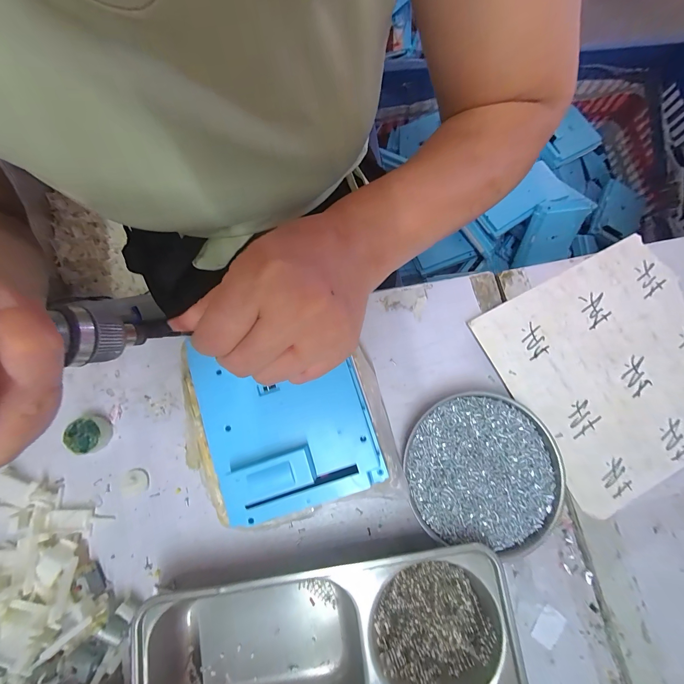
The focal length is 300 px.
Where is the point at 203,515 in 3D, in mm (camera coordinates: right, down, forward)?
(-127, 158, 278)

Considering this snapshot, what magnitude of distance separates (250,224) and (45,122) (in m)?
0.167

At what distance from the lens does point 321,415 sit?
23.7cm

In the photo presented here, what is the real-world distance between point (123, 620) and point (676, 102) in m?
1.394

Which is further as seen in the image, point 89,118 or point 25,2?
point 89,118

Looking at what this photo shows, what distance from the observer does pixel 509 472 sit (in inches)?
10.75

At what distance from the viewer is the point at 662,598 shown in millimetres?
260

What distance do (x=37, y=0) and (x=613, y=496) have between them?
0.500m

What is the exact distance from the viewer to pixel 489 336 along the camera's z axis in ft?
0.990

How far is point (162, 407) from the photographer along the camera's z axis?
0.296 m

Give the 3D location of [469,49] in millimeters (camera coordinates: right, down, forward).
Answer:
(91, -208, 216)

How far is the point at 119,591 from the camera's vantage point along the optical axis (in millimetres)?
265

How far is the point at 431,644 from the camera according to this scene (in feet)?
0.795

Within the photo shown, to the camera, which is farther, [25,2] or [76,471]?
[76,471]

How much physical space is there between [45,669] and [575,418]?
491 mm

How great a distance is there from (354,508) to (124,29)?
34.9cm

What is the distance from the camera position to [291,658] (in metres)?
0.259

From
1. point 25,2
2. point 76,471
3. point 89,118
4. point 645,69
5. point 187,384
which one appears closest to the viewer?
point 25,2

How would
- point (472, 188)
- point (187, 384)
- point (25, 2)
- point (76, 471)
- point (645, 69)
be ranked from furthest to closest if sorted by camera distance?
point (645, 69)
point (76, 471)
point (187, 384)
point (472, 188)
point (25, 2)

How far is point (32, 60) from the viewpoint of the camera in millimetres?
146

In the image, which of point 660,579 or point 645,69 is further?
point 645,69

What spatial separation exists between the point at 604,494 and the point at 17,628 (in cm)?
50.5

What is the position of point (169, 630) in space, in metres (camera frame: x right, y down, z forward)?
(-0.141, 0.235, 0.248)
